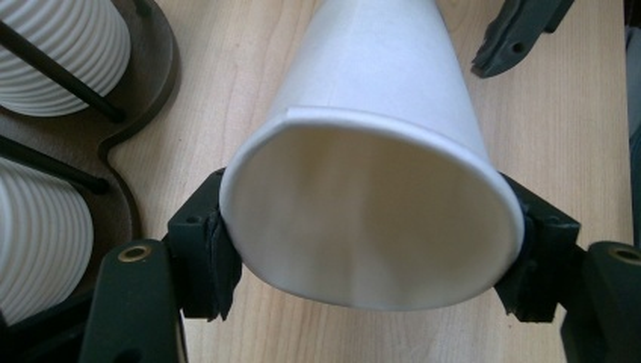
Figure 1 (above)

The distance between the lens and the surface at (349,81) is 2.3 inches.
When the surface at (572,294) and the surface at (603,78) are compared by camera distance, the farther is the surface at (603,78).
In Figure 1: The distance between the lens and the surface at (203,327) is 6.4 inches.
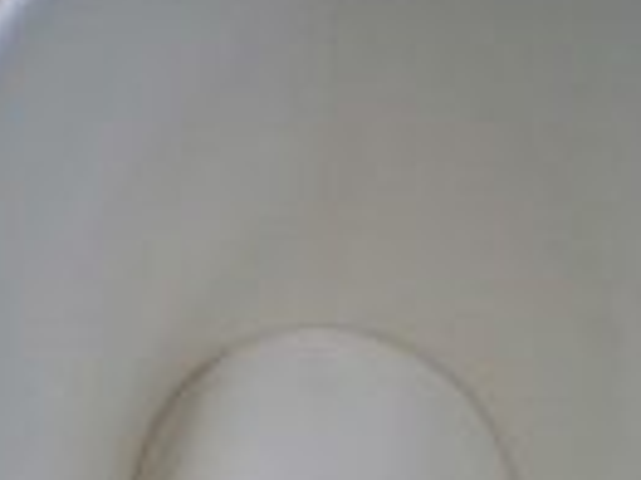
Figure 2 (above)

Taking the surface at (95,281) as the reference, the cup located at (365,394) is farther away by 1.8 inches.
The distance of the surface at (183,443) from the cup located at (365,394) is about 1.0 inches.
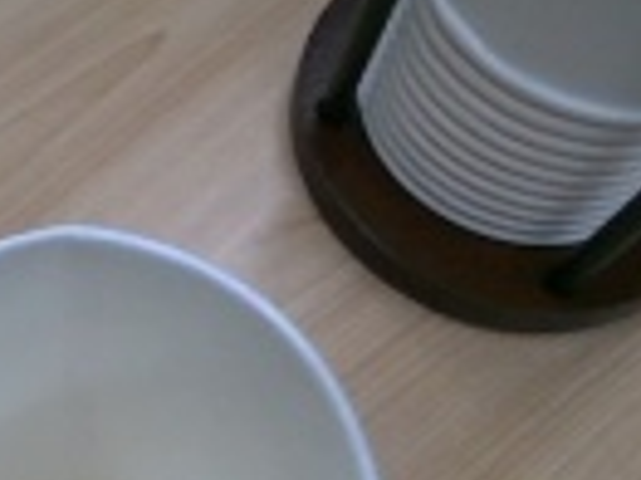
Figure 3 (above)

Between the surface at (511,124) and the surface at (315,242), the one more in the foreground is the surface at (511,124).
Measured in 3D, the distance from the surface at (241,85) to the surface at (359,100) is 1.3 inches.
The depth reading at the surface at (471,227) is 9.6 inches.
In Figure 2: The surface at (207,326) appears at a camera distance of 5.2 inches.
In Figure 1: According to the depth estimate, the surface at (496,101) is 8.2 inches from the camera.
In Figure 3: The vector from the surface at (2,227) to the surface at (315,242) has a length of 2.8 inches.
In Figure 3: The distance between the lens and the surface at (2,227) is 9.3 inches.
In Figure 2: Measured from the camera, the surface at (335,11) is 3.7 inches away.
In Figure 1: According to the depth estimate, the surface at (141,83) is 6.9 inches from the camera.
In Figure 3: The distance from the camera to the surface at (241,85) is 10.6 inches.
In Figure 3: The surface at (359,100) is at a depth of 10.0 inches.
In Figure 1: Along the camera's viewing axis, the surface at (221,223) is 2.9 inches out.
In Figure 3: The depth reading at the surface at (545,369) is 9.7 inches.
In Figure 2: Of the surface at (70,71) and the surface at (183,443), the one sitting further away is the surface at (183,443).
